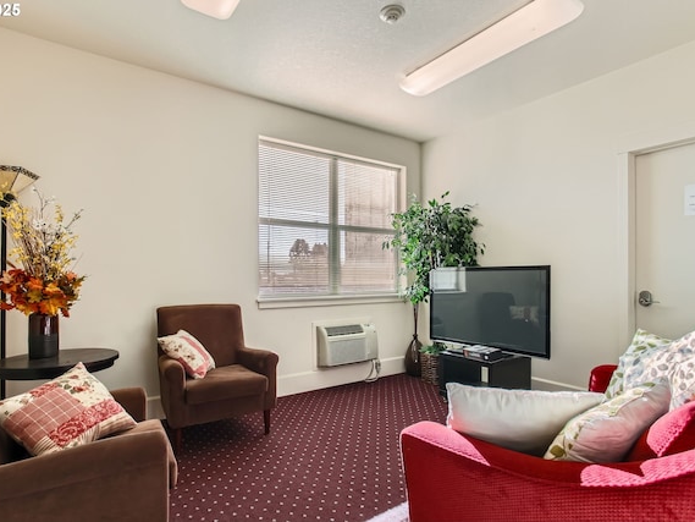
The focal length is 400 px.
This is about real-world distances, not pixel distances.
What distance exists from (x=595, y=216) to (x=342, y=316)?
242cm

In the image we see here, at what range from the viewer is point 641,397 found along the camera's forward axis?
43.2 inches

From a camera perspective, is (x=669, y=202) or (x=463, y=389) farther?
(x=669, y=202)

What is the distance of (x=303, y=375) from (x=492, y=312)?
1816 mm

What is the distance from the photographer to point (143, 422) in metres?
1.81

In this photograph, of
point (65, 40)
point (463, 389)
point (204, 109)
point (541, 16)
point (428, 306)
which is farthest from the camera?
point (428, 306)

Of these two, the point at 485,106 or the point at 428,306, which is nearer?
the point at 485,106

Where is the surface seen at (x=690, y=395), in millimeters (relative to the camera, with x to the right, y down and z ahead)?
(1311, 513, 1511)

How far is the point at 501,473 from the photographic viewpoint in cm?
104

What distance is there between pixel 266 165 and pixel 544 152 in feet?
8.24

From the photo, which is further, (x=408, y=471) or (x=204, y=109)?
(x=204, y=109)

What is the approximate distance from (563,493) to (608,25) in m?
2.76

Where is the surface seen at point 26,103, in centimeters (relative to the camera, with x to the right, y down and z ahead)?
(-212, -104, 270)

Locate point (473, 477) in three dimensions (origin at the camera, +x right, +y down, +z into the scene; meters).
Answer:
(0.34, 0.59, 1.09)

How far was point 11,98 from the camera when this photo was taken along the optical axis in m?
2.66

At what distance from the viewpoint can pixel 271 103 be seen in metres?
3.70

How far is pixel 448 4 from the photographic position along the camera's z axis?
7.51 feet

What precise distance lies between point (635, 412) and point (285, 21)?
2.61m

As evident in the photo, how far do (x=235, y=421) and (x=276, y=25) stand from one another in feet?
9.21

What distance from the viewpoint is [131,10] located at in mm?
2393

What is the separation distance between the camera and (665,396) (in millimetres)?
1117

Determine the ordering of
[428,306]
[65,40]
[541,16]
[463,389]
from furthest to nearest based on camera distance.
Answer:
1. [428,306]
2. [65,40]
3. [541,16]
4. [463,389]

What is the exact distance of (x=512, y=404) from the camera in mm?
1195
